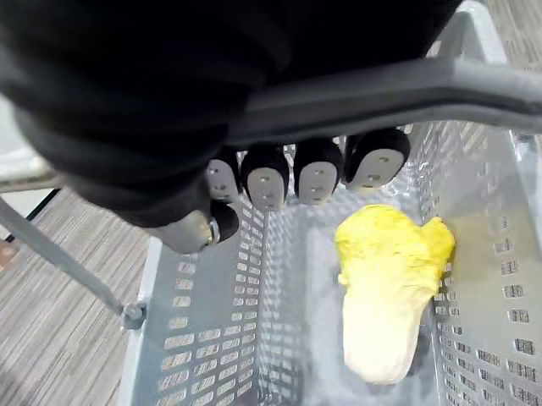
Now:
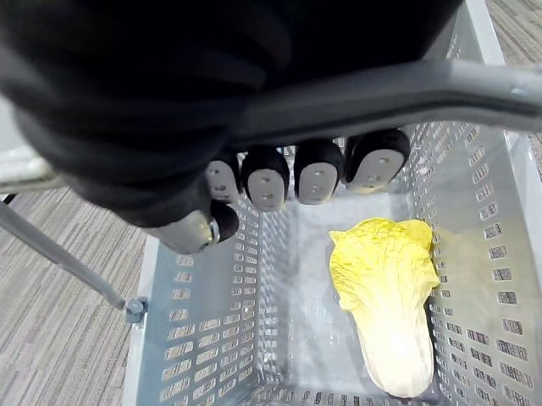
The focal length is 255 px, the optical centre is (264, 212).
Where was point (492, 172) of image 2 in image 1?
hidden
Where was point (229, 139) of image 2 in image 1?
on the gripper
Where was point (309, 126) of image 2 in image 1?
on the gripper
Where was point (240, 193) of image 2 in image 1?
on the gripper
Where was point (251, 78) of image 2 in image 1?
on the gripper
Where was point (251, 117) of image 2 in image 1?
on the gripper
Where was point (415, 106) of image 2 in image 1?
on the gripper
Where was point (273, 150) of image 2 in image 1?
on the gripper
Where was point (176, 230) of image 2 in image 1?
on the gripper
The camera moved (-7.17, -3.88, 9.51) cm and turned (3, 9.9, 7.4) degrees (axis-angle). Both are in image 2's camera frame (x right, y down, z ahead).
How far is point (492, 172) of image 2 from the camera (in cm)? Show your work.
In image 1: hidden, so can't triangulate
Depth by eye ≈ 14.4 cm
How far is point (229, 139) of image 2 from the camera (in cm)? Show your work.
In image 1: it moves with the camera, so can't triangulate
Depth by eye ≈ 7.1 cm
